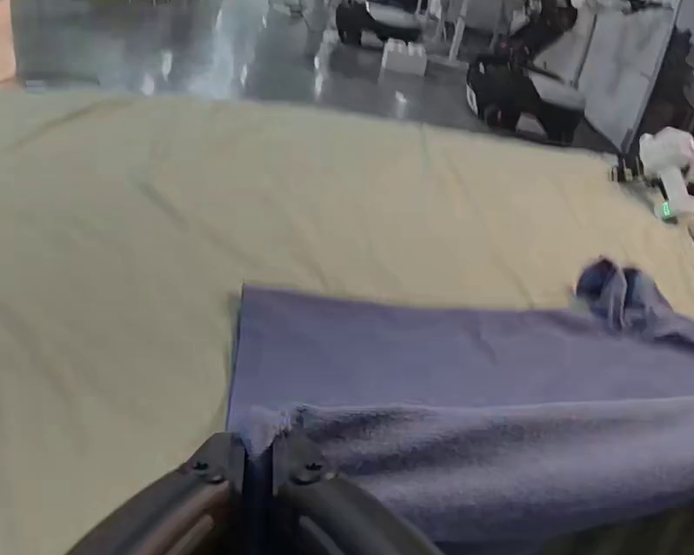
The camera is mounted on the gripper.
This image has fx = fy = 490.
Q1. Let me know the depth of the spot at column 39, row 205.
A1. Approx. 54.7cm.

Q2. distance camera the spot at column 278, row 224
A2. Approx. 62.3cm.

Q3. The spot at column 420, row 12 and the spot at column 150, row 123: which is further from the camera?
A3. The spot at column 420, row 12.

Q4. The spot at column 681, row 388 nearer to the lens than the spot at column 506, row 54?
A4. Yes.

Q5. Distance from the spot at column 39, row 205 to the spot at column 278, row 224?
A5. Approx. 31.8cm.

